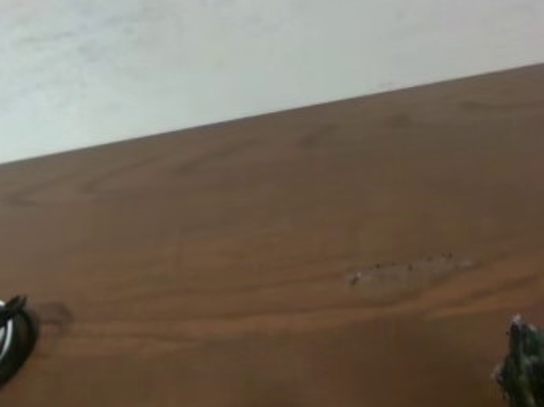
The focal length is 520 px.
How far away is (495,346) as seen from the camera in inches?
11.29

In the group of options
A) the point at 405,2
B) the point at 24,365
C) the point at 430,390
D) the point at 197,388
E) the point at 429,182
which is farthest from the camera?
the point at 405,2

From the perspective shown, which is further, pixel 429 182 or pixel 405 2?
pixel 405 2

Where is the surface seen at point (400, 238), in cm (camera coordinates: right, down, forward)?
(9.1, 2.5, 37.5)

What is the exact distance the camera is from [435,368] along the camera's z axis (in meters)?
0.281

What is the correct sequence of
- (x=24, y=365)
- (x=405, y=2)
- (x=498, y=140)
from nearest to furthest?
1. (x=24, y=365)
2. (x=498, y=140)
3. (x=405, y=2)

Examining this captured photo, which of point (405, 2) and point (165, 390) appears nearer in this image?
point (165, 390)

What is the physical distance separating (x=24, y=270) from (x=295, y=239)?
0.232 m

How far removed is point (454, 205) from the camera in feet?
1.297

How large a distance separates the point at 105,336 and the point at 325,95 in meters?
0.364

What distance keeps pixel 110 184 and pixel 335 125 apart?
241mm

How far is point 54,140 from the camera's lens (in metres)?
0.610

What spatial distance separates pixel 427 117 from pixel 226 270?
27.0 centimetres

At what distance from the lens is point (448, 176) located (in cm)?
42.8

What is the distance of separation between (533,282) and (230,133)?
13.67 inches

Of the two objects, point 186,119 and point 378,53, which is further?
point 186,119

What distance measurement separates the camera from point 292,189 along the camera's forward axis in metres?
0.454

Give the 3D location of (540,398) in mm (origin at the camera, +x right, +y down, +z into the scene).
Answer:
(44, 32, 87)

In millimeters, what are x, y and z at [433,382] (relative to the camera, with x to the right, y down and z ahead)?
(84, 93, 274)

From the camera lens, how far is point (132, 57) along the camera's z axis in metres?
0.557

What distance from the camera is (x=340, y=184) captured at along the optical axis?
44.5 centimetres

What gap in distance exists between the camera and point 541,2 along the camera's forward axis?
531 mm

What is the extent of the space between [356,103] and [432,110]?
0.275 feet
